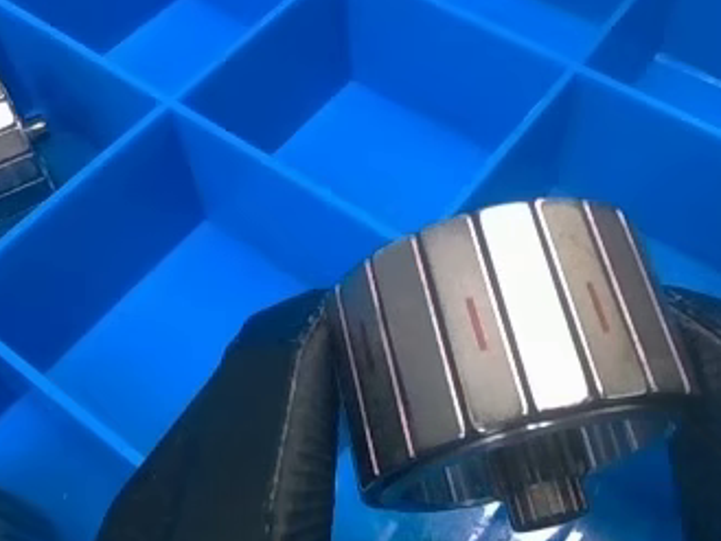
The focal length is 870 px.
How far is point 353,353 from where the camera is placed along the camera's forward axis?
9.2 cm

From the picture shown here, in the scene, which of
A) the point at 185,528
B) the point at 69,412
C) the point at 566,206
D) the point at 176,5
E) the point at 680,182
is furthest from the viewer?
the point at 176,5

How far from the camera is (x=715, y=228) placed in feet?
0.51

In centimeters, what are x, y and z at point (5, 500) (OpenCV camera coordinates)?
(-5.4, 3.5, 13.2)

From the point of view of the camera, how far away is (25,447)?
0.501ft

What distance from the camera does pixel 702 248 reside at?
160 mm

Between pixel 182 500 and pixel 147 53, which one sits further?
pixel 147 53

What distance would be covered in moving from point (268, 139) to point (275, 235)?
3.2 cm

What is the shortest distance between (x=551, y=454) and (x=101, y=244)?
9.8cm

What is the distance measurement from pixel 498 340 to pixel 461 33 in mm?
99

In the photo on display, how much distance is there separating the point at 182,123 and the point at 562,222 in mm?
88

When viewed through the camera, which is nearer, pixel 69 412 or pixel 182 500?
pixel 182 500

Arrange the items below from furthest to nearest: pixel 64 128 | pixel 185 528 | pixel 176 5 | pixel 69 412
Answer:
pixel 176 5 > pixel 64 128 > pixel 69 412 > pixel 185 528

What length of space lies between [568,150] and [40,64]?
4.29 inches

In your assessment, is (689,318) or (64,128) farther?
(64,128)

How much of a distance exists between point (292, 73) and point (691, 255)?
0.09 meters

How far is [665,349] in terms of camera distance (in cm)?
8.3

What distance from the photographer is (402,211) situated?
177 millimetres

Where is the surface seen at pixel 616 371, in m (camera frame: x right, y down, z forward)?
(0.024, 0.010, 0.080)

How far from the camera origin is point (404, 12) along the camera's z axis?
6.74 inches

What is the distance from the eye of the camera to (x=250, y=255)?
0.562ft

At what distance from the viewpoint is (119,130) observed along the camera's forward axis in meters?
0.17

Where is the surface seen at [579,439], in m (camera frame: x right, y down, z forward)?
(0.024, 0.018, 0.092)
